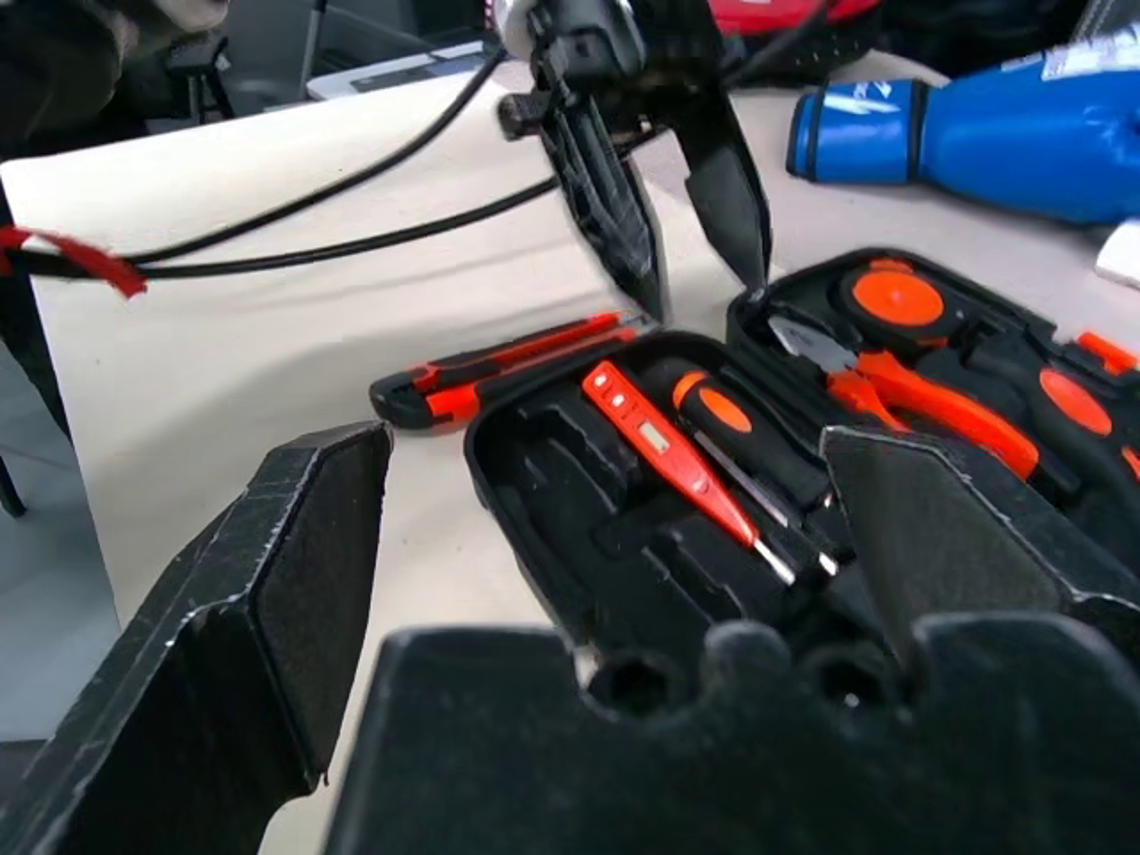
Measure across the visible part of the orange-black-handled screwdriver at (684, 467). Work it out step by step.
Actual span ≈ 12.2 cm
Opposite edges: (591, 371), (793, 580)
Apparent span = √((793 - 591)² + (580 - 371)²) = 291 px
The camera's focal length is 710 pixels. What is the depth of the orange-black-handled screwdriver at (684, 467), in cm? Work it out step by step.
Depth = focal length × actual span / apparent span = 710 × 12.2 / 291 = 29.8 cm
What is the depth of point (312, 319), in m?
0.38
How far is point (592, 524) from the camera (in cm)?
28.0
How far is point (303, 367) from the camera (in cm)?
35.4
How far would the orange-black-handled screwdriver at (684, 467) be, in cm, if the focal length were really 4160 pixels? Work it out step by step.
Depth = focal length × actual span / apparent span = 4160 × 12.2 / 291 = 174.4 cm
